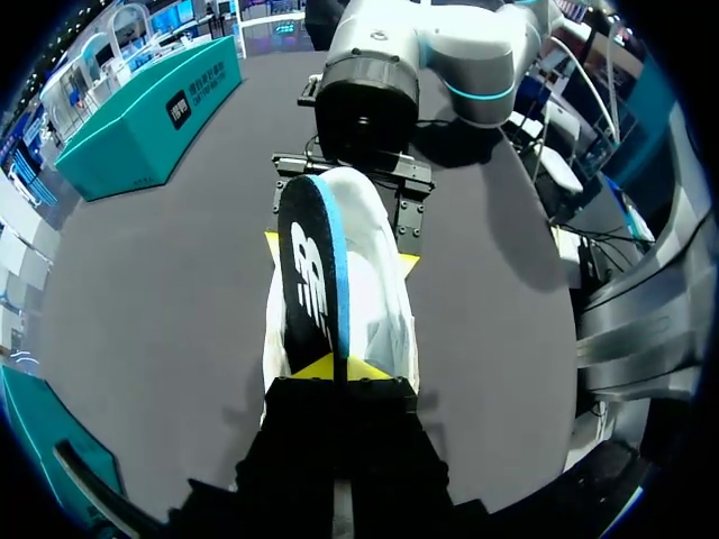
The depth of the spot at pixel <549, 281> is 9.5 inches.
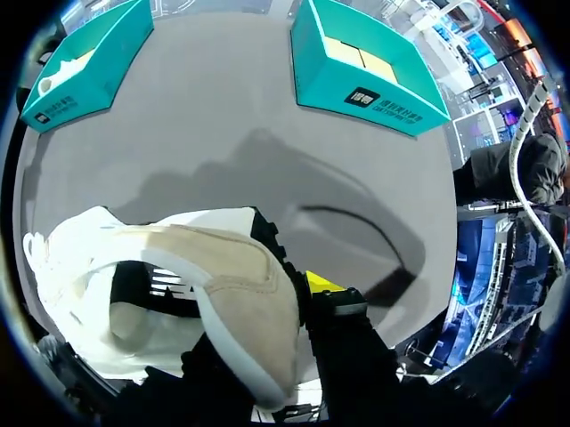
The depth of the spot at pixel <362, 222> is 13.9 inches.
